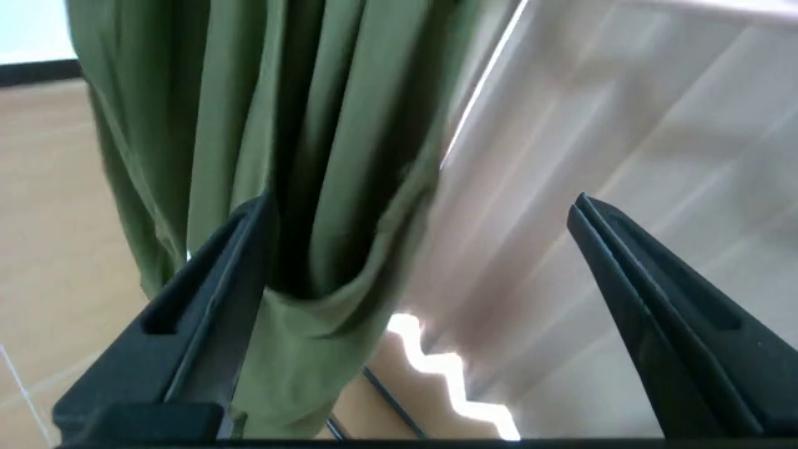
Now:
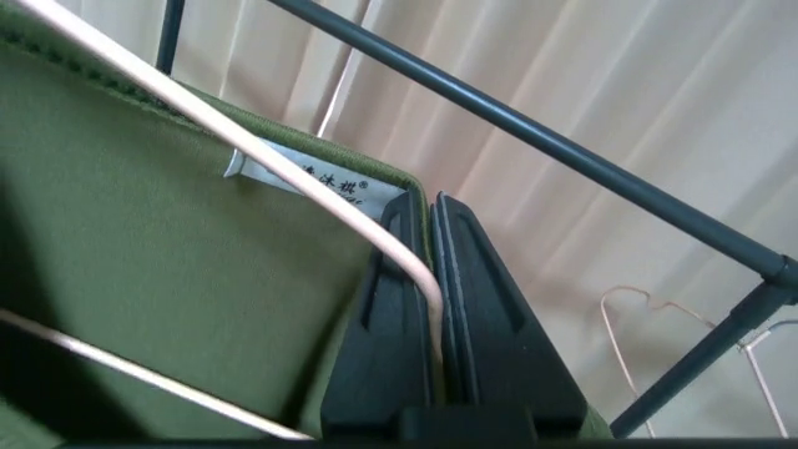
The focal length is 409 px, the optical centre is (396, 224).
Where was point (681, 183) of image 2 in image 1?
out of view
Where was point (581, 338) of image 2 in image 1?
out of view
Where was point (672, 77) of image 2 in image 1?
out of view
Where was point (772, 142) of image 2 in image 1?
out of view
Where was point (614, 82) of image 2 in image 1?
out of view
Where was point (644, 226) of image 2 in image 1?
out of view
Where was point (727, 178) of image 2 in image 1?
out of view
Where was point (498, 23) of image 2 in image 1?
out of view
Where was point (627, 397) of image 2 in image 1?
out of view
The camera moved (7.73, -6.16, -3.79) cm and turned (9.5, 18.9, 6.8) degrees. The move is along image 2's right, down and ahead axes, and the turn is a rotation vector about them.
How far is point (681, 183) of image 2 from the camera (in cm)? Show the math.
Same point in image 1: out of view, so can't triangulate
Depth ≈ 58.0 cm
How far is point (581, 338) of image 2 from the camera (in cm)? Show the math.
Same point in image 1: out of view, so can't triangulate
Depth ≈ 73.1 cm
